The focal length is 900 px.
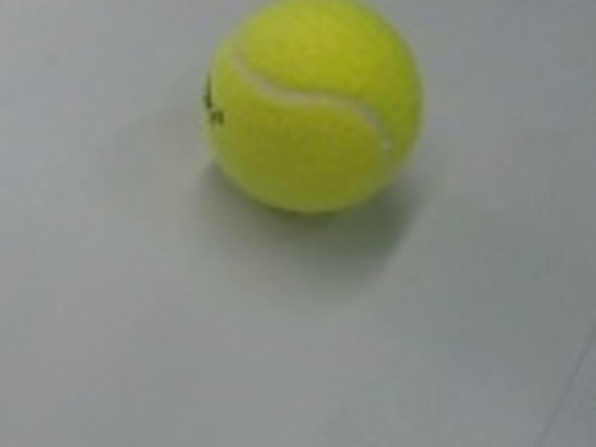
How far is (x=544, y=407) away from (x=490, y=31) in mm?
190

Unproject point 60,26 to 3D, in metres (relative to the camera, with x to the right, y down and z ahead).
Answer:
(-0.092, -0.075, 0.348)

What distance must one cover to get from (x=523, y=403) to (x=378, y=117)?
9.1 centimetres

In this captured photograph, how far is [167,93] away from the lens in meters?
0.33

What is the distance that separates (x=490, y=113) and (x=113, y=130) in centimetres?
14.3

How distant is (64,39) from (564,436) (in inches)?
8.92

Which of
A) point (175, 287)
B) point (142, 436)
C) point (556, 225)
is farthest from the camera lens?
point (556, 225)

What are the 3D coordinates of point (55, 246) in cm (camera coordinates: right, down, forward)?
(-7.4, 0.7, 26.9)

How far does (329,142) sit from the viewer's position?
25.8 centimetres

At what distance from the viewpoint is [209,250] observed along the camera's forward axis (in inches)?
11.00

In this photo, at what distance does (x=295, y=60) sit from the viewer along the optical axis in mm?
256

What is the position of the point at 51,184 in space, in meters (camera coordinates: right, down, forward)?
(-0.080, -0.013, 0.287)

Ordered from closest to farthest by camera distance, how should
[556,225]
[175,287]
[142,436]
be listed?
[142,436], [175,287], [556,225]

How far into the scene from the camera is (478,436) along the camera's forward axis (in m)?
0.25

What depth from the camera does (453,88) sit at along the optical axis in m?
0.36

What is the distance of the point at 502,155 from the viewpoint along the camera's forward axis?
1.108 ft

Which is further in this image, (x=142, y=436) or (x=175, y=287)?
(x=175, y=287)

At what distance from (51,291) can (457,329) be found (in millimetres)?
122

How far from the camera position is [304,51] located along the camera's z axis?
25.7 cm

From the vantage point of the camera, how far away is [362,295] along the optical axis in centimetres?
27.7

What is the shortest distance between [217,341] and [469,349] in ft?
0.25
